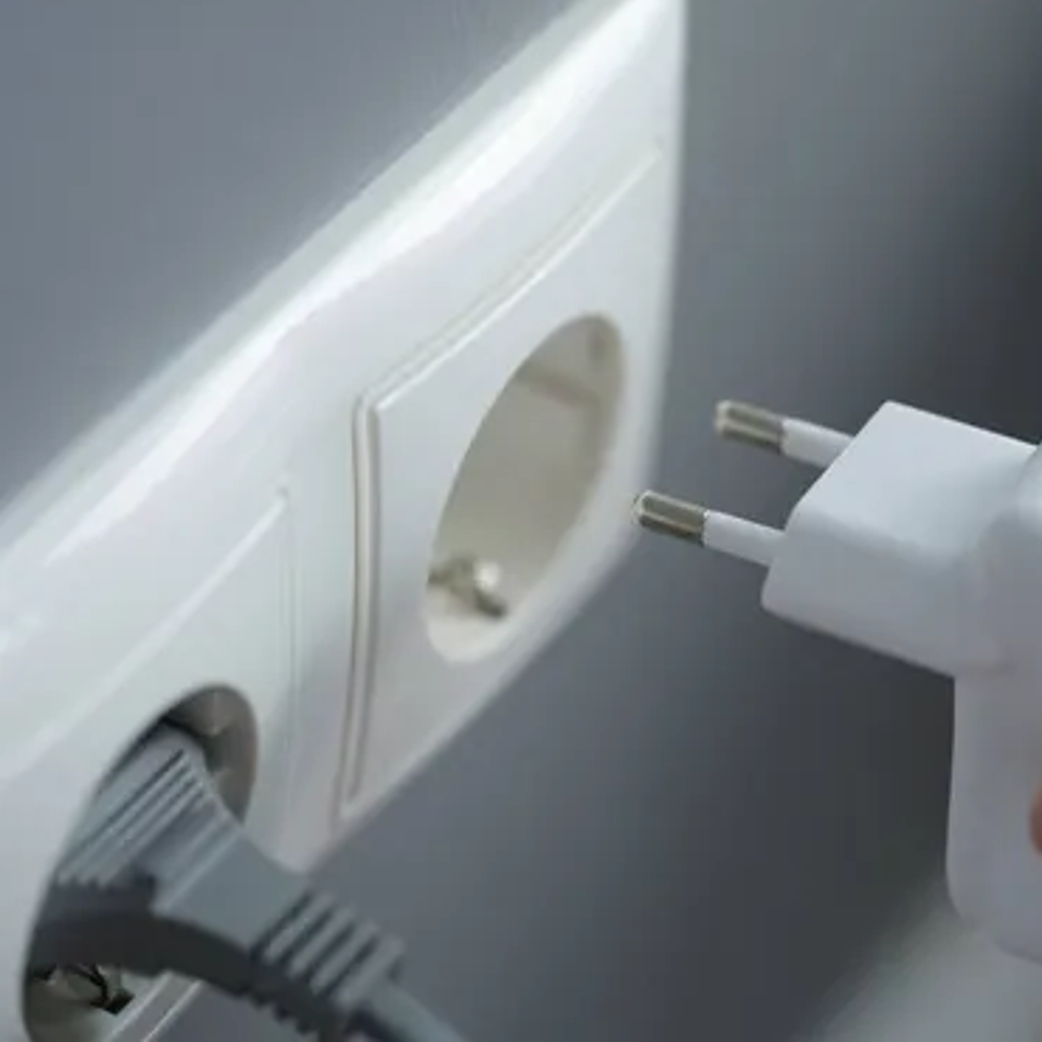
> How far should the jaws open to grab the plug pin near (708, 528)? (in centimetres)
0.4
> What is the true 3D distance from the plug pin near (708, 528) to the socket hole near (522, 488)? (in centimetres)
5.2
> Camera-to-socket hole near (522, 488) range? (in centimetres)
41.5
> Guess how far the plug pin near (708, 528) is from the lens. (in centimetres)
36.9
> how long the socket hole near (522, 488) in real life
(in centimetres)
4.2
